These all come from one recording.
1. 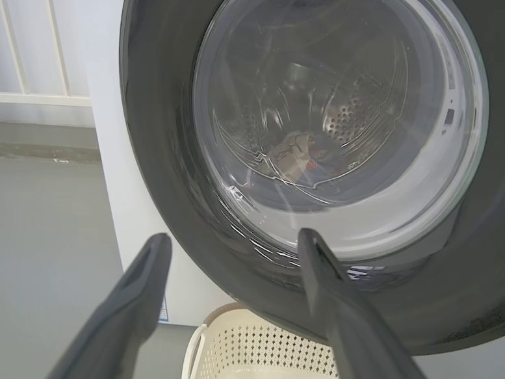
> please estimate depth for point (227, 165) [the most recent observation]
~44.5 centimetres
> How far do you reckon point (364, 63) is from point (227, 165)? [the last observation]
~21.6 centimetres
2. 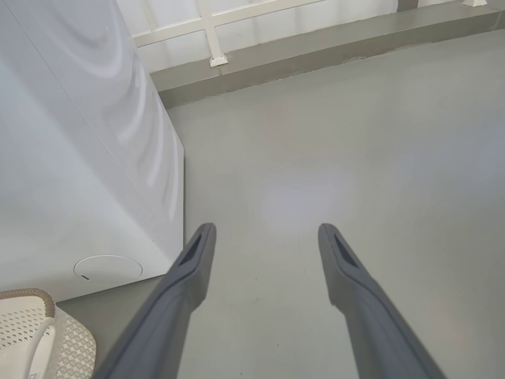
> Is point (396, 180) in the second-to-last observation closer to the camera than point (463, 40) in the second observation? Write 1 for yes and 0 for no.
1
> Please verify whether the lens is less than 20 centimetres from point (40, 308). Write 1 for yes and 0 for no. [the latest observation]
0
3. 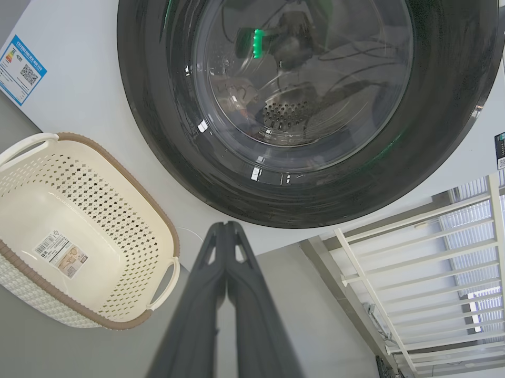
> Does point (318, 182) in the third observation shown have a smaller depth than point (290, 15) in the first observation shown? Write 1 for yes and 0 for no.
0
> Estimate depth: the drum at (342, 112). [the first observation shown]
~40.0 centimetres
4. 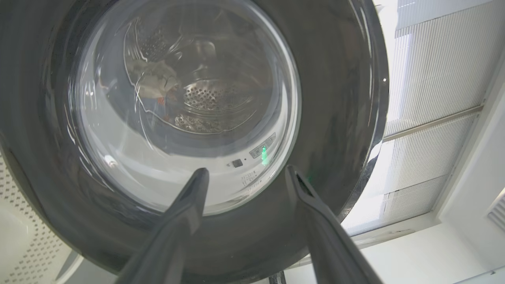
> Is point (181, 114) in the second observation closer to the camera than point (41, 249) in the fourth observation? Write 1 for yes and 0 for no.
0
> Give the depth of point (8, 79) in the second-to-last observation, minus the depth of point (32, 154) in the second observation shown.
11.1 centimetres
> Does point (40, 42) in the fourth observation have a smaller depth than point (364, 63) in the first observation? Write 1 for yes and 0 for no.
1
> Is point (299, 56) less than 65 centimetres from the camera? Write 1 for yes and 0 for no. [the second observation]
0
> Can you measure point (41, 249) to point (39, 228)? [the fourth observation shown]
~5.0 centimetres
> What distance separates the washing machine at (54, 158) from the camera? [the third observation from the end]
~26.4 centimetres
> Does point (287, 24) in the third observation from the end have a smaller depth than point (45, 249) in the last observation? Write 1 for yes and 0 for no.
0
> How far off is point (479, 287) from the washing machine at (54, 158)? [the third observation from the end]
~57.0 centimetres
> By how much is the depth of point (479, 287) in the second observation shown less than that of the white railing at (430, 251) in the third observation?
115.4 centimetres
